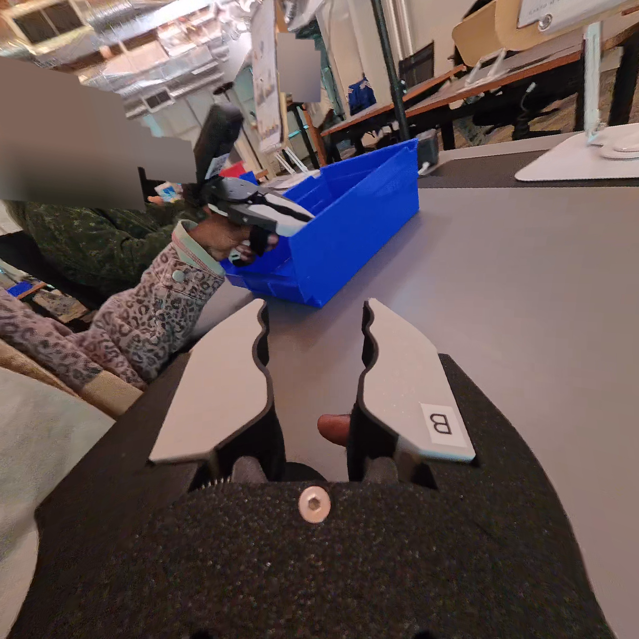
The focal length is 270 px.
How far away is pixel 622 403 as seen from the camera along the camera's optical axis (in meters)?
0.15

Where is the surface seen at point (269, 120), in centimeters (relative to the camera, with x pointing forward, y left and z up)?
(110.9, 20.9, 82.3)

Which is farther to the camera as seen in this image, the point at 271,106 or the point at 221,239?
the point at 271,106

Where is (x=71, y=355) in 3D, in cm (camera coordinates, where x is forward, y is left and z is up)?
(28.8, 26.7, -3.8)

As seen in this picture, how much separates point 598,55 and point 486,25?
1692mm

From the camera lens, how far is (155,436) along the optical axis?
0.07 m

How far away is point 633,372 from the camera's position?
0.516 feet

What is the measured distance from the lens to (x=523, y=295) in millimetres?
232

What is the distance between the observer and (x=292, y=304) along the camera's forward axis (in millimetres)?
381

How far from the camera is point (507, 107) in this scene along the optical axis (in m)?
1.57

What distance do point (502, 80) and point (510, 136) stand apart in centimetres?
145.9

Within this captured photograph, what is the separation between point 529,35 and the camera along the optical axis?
1.074 ft

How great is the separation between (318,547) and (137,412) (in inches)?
2.21

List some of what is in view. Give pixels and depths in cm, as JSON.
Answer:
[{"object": "blue bin", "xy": [345, 235], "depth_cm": 33.7}, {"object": "grey table", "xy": [501, 276], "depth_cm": 25.9}]

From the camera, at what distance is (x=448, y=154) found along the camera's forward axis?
618 mm

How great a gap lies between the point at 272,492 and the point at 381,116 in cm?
280.0

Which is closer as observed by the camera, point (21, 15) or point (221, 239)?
point (221, 239)

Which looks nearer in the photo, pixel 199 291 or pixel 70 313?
pixel 199 291
